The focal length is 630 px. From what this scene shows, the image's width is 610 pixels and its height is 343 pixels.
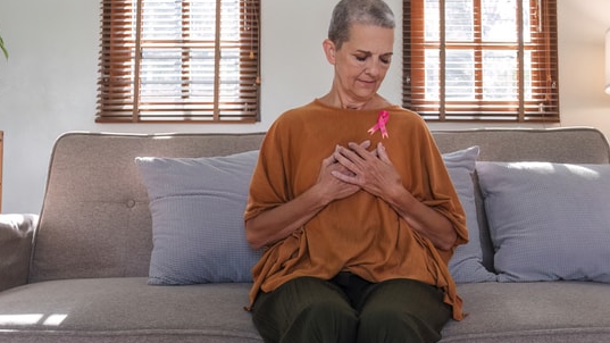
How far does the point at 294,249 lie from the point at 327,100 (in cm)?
41

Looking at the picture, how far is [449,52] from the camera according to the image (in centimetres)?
362

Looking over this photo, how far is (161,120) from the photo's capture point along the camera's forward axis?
3.67 metres

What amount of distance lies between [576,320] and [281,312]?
671 millimetres

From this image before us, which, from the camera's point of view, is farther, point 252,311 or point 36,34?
point 36,34

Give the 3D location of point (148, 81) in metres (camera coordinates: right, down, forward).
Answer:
(-0.90, -0.52, 3.71)

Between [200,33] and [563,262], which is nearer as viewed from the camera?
[563,262]

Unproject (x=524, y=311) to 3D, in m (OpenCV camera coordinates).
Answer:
(0.51, 0.33, 1.44)

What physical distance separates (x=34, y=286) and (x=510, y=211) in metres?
1.42

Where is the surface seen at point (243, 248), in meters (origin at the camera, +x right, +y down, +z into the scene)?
(-0.18, 0.22, 1.82)

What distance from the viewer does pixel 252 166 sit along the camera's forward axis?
78.2 inches

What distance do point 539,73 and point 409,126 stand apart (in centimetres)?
235

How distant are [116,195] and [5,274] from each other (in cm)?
40

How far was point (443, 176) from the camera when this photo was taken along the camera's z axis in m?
1.52

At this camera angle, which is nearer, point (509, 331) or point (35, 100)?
point (509, 331)

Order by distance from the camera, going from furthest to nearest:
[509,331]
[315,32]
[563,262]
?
[315,32] → [563,262] → [509,331]

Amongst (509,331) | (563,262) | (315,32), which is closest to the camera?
(509,331)

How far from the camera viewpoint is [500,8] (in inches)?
143

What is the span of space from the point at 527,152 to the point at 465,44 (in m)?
1.65

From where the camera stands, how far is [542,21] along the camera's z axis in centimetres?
357

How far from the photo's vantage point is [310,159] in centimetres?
152

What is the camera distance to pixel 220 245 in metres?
1.82

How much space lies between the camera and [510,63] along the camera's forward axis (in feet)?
11.8
